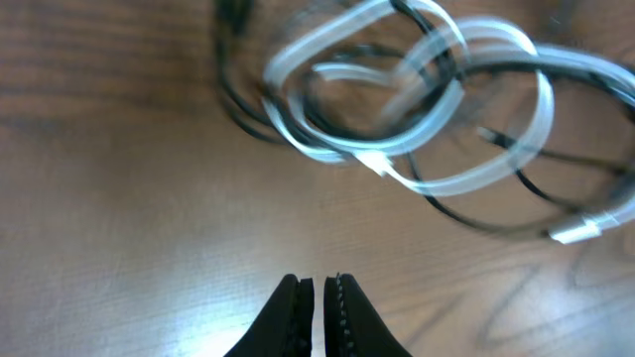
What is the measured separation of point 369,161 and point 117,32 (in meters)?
0.195

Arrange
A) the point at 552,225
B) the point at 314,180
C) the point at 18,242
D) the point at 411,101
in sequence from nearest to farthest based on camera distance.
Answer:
the point at 18,242, the point at 314,180, the point at 411,101, the point at 552,225

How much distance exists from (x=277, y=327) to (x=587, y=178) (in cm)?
45.0

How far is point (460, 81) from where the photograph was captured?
309 millimetres

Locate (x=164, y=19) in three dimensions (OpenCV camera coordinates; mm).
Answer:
(-103, -105, 211)

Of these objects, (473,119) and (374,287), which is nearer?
(374,287)

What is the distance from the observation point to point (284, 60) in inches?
9.50

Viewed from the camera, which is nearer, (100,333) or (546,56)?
(100,333)

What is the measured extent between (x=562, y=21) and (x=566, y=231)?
0.248 m

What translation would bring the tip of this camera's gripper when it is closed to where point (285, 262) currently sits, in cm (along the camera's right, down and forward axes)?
(-2.4, 2.6, 13.4)

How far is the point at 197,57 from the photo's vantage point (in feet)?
0.714

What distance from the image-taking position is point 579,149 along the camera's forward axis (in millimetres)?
373

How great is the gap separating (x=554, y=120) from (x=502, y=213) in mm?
137

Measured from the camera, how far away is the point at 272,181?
0.230m

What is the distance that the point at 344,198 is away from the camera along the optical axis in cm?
25.1

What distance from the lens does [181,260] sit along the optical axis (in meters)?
0.204

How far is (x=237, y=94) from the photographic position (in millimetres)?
226

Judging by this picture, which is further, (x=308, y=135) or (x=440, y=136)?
(x=440, y=136)

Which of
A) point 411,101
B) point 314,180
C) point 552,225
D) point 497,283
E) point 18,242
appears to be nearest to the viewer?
point 18,242

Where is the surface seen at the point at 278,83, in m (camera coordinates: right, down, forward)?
(-0.031, -0.070, 0.238)

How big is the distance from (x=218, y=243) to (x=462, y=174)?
0.734 feet

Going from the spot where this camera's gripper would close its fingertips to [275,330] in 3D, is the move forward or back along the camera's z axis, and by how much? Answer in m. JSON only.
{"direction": "back", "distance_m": 0.033}

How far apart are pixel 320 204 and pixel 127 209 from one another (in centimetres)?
12.7

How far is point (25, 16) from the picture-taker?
183mm

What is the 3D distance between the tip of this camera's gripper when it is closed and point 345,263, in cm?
15.7

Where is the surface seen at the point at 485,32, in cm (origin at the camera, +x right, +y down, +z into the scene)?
(17.0, -15.1, 32.8)

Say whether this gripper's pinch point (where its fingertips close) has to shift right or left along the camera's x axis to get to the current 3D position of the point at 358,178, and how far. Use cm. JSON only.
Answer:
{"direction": "right", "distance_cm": 3.2}
